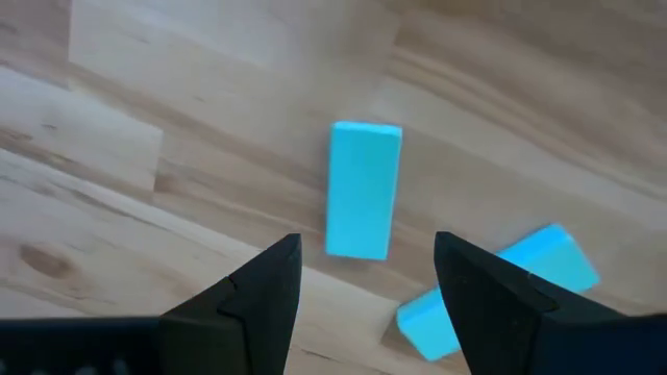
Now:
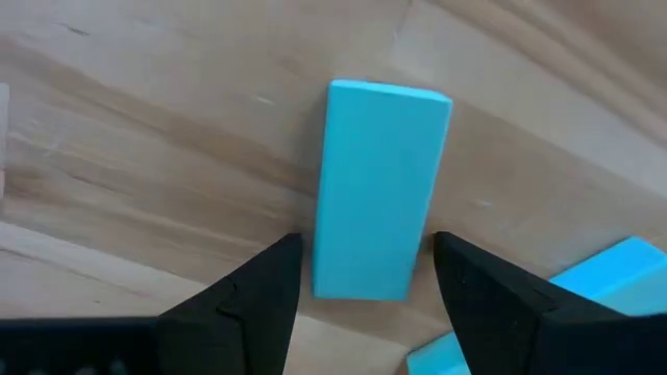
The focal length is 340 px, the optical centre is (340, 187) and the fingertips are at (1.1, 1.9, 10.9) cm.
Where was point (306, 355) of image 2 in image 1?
[321, 305]
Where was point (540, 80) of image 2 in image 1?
[468, 118]
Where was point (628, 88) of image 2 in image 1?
[530, 121]
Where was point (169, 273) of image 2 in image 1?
[238, 240]
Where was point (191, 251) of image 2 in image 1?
[251, 226]
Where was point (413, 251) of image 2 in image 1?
[388, 228]
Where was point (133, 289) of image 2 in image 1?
[218, 251]
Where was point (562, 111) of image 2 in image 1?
[485, 137]
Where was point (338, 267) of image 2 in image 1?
[338, 233]
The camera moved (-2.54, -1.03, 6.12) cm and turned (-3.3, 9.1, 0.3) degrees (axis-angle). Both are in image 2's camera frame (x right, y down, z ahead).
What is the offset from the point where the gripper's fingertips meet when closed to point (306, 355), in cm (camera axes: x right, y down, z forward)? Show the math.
Same point in image 1: (321, 305)
Lens distortion: small
Without the rotation = (321, 305) rotated by (3.3, -9.1, -0.3) degrees = (267, 286)
Parallax in y = 286 − 355 = -69 px
Pixels from centre = 286 − 187 = 99 px
Depth = (focal length × move down − pixels from centre × move ahead) ÷ parallax = (340 × (-1.03) − 99 × 6.12) ÷ (-69) = (-350.2 − 605.88) ÷ (-69) = -956.08 ÷ (-69) = 13.9 cm
Right of the camera = (x − centre x) × depth ÷ focal length = (306 − 340) × 13.9 ÷ 340 = -1.4 cm
Down from the camera = (y − centre y) × depth ÷ focal length = (355 − 187) × 13.9 ÷ 340 = 6.9 cm
Offset = (right, down, depth) − fingertips = (-1.4, 6.9, 13.9) − (1.1, 1.9, 10.9) = (-2.5, 5.0, 3.0) cm
Between the fingers? no
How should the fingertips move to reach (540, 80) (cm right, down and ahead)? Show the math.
Same point in image 1: (468, 118)
Lens distortion: small
Without the rotation = (468, 118) rotated by (3.3, -9.1, -0.3) degrees = (410, 100)
Parallax in x = 410 − 540 = -130 px
Pixels from centre = 410 − 340 = 70 px
Depth = (focal length × move right − pixels from centre × move ahead) ÷ parallax = (340 × (-2.54) − 70 × 6.12) ÷ (-130) = (-863.6 − 428.4) ÷ (-130) = -1292 ÷ (-130) = 9.9 cm
Right of the camera = (x − centre x) × depth ÷ focal length = (540 − 340) × 9.9 ÷ 340 = 5.8 cm
Down from the camera = (y − centre y) × depth ÷ focal length = (80 − 187) × 9.9 ÷ 340 = -3.1 cm
Offset = (right, down, depth) − fingertips = (5.8, -3.1, 9.9) − (1.1, 1.9, 10.9) = (4.7, -5.0, -1.0) cm
Between the fingers? no
